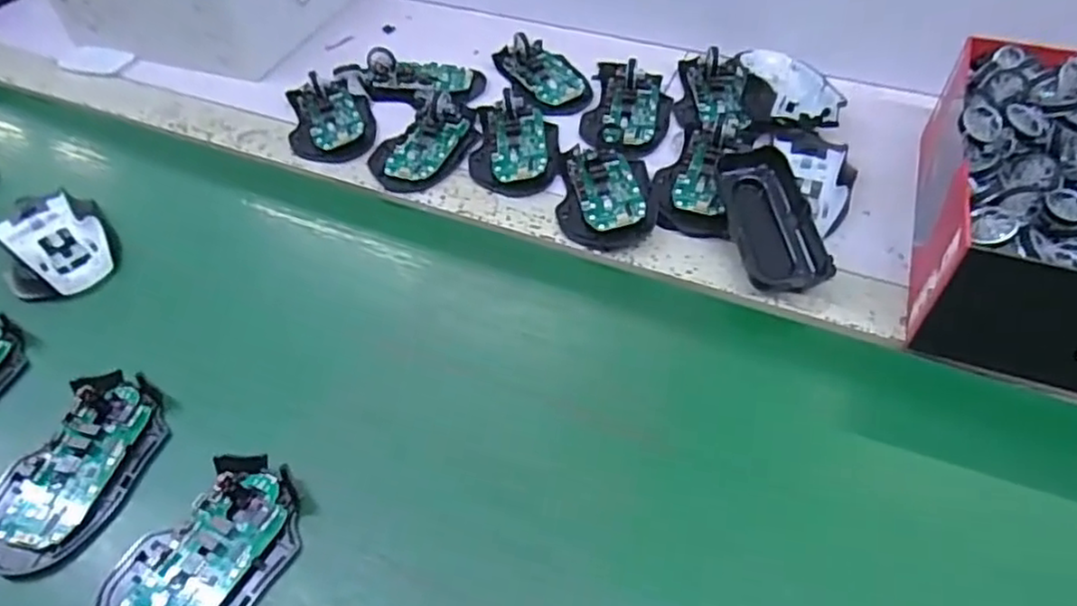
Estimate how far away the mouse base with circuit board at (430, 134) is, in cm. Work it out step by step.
Opposite edges: (466, 107), (386, 189)
True size ≈ 9.8 cm
Apparent size = sqrt((466 - 386)^2 + (189 - 107)^2) = 115 px
Focal length ≈ 660 px
Distance from the camera = focal length * true size / apparent size = 660 * 9.8 / 115 = 56.2 cm
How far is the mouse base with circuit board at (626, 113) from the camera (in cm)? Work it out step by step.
Opposite edges: (633, 58), (604, 148)
True size ≈ 8.3 cm
Apparent size = sqrt((633 - 604)^2 + (148 - 58)^2) = 95 px
Distance from the camera = focal length * true size / apparent size = 660 * 8.3 / 95 = 57.7 cm
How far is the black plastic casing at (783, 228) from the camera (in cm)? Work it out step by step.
Opposite edges: (739, 152), (800, 292)
True size ≈ 10.7 cm
Apparent size = sqrt((800 - 739)^2 + (292 - 152)^2) = 153 px
Distance from the camera = focal length * true size / apparent size = 660 * 10.7 / 153 = 46.2 cm
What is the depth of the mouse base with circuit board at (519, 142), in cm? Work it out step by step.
Opposite edges: (510, 88), (511, 197)
True size ≈ 9.0 cm
Apparent size = sqrt((511 - 510)^2 + (197 - 88)^2) = 109 px
Distance from the camera = focal length * true size / apparent size = 660 * 9.0 / 109 = 54.5 cm
